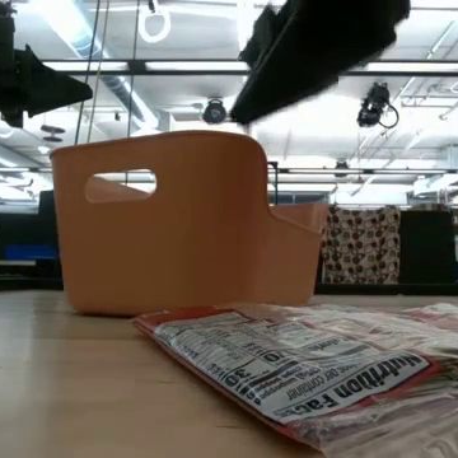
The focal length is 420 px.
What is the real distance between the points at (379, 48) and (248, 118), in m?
0.073
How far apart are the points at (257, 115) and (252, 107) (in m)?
0.004
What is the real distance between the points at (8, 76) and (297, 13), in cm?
31.0
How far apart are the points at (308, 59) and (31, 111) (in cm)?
39.9
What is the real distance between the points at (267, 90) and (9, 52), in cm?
30.4
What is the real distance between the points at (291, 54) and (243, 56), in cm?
11.6
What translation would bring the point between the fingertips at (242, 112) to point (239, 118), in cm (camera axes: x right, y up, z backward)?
-0.2, -0.1, -0.7
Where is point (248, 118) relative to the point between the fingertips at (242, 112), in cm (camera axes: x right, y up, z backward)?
0.3, -0.1, -0.8
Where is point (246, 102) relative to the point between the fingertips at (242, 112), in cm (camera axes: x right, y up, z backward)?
0.2, 0.2, 1.0
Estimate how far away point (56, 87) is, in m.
0.462
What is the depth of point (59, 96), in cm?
46.3
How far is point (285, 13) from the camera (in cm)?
24.1
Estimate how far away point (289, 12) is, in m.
0.241
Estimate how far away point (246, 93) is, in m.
0.200
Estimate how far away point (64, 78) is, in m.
0.468
